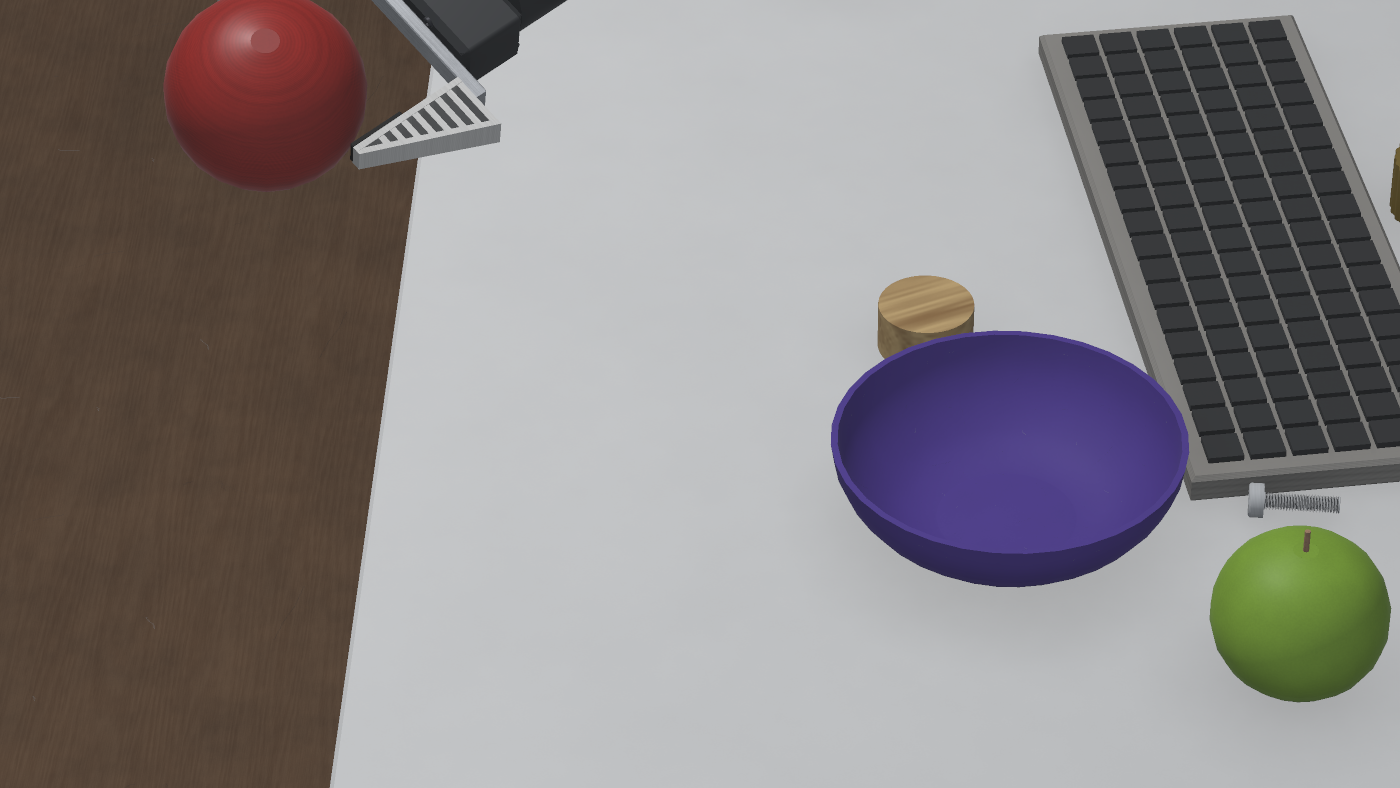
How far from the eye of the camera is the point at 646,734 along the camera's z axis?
1.880 metres

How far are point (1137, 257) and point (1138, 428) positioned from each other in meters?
0.144

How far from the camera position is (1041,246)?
214.8cm

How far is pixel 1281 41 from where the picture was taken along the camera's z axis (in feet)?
7.393

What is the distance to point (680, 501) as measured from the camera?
2.000 metres

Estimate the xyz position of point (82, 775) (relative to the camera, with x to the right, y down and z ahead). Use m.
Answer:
(-0.389, 0.241, 2.854)

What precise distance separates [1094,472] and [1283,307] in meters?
0.144

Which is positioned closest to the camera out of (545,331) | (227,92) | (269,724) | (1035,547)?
(227,92)

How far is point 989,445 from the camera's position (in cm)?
201.7

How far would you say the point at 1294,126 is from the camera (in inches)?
86.48

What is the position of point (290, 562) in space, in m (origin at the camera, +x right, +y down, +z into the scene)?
(-0.273, 0.112, 3.017)

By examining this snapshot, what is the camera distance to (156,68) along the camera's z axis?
348.4 centimetres

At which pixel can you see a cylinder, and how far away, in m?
(922, 312), 2.069 m

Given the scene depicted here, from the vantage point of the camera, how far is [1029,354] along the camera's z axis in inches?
79.46

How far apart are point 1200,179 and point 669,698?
0.431m

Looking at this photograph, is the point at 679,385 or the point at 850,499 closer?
the point at 850,499

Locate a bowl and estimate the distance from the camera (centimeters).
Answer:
(1009, 456), 201.5 centimeters

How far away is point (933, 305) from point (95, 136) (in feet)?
4.791
